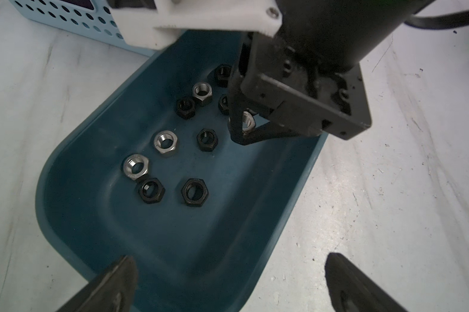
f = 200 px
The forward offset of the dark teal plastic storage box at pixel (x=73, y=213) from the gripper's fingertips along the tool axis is 5.1 cm.
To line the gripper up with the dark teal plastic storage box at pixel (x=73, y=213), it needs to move 11.0 cm left.
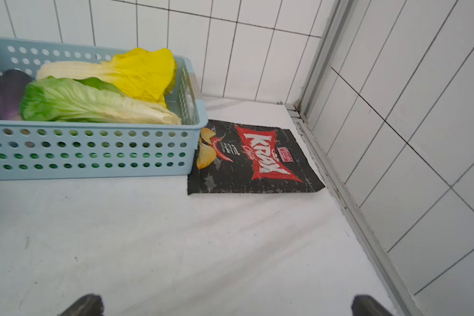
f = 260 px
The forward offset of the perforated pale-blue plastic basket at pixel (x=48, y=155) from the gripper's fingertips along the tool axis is 19.9 cm.
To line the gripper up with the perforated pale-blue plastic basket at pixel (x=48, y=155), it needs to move 20.4 cm left.
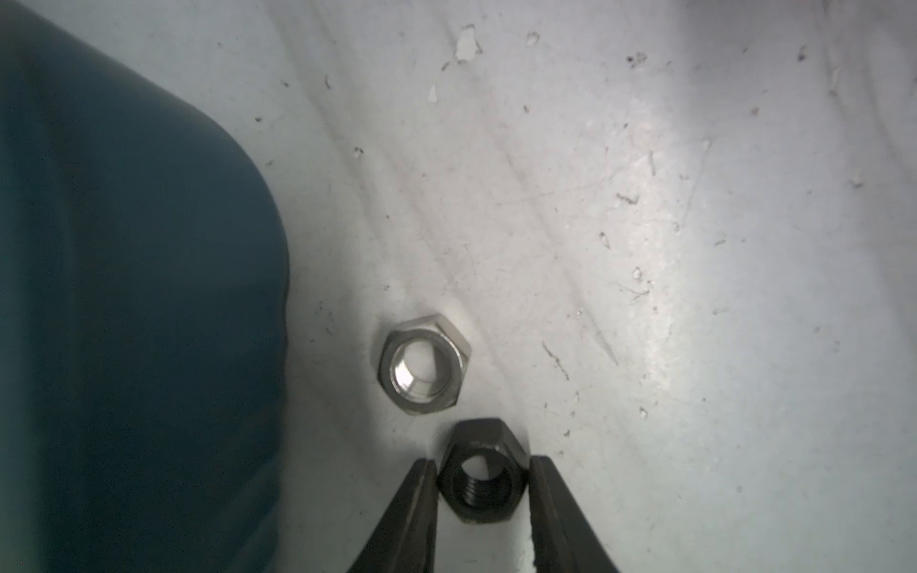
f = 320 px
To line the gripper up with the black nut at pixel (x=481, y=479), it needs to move 0.3 cm right.
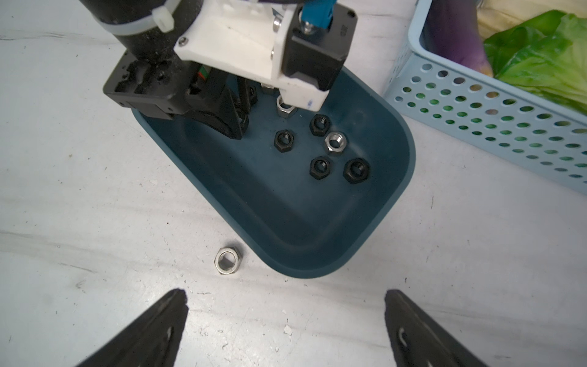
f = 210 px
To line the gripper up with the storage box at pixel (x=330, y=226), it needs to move 4.6 cm right.
